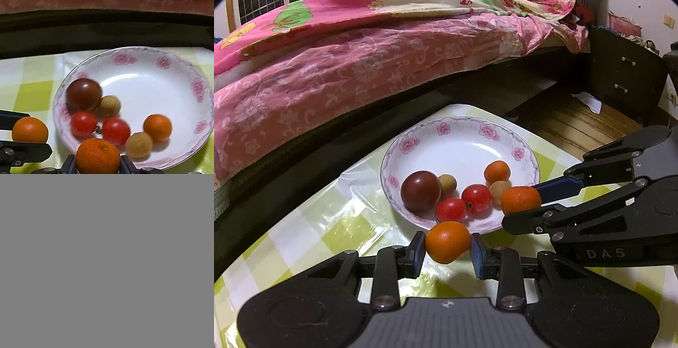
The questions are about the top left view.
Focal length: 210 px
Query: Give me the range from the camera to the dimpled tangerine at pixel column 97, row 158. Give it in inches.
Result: About 5.1 inches from the camera.
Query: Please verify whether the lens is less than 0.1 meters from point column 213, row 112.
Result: no
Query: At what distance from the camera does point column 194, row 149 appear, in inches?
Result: It's 6.9 inches away.
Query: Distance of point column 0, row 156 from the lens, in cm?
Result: Approximately 11.6 centimeters.
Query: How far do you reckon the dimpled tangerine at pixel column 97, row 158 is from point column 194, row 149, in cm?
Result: I get 9.8 centimeters.
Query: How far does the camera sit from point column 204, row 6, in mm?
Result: About 288 millimeters from the camera.
